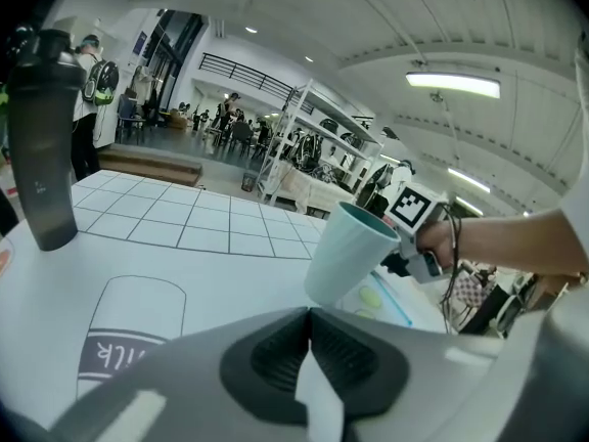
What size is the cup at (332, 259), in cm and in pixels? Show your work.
Actual size ~ 13.1 cm
Edges: (304, 287), (375, 217)
Apparent size = sqrt((375 - 304)**2 + (287 - 217)**2) = 100 px
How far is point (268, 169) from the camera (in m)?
2.60
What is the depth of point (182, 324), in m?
0.10
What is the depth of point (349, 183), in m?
3.41
